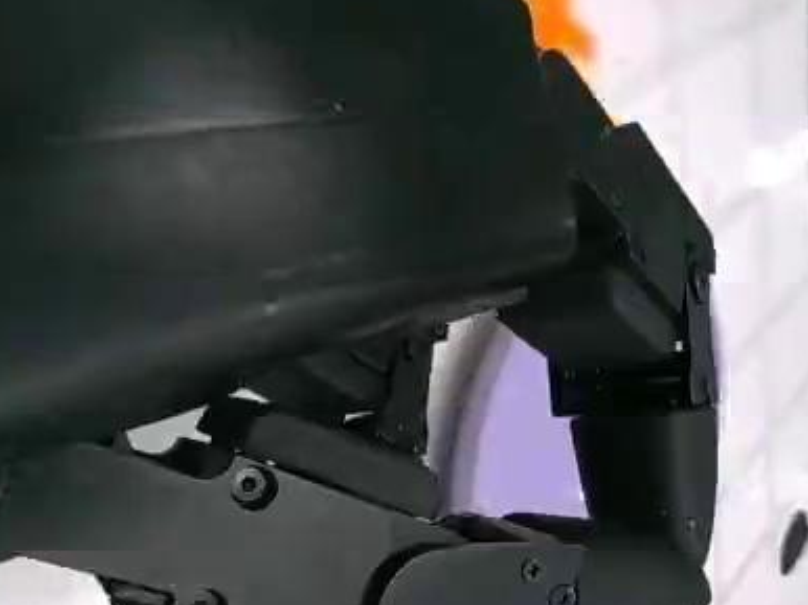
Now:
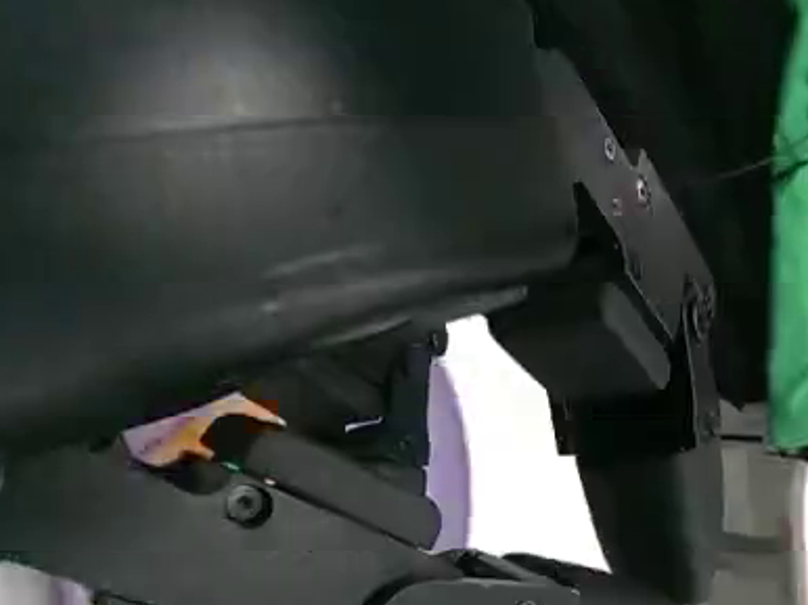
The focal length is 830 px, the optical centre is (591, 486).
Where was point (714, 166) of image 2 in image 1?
out of view
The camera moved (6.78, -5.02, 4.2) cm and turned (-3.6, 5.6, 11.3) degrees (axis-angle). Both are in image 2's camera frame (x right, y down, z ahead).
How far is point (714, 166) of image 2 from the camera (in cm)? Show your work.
Match in image 1: out of view, so can't triangulate
Depth ≈ 71.0 cm
